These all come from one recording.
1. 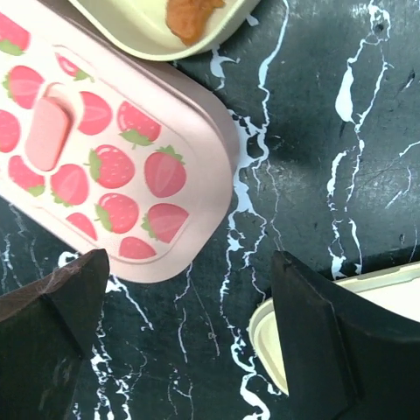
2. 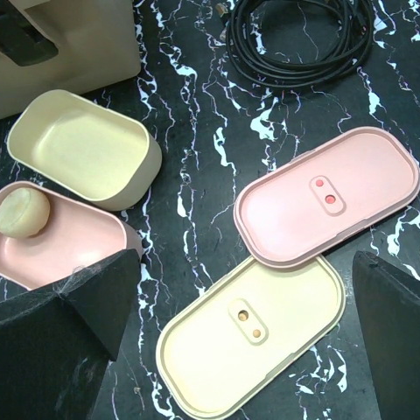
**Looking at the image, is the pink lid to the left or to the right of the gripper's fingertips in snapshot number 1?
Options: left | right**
left

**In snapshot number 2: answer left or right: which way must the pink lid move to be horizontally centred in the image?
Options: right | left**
left

